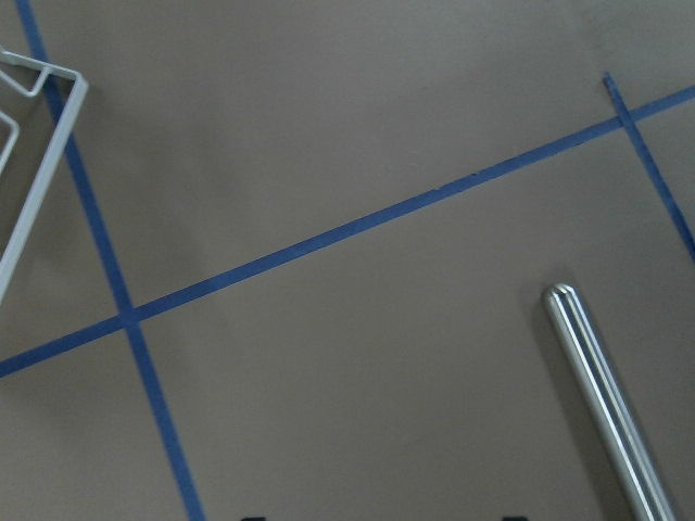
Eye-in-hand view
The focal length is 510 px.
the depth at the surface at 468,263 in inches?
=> 14.5
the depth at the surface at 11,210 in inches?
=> 13.7
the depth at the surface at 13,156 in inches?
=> 13.9
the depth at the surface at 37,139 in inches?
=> 14.0
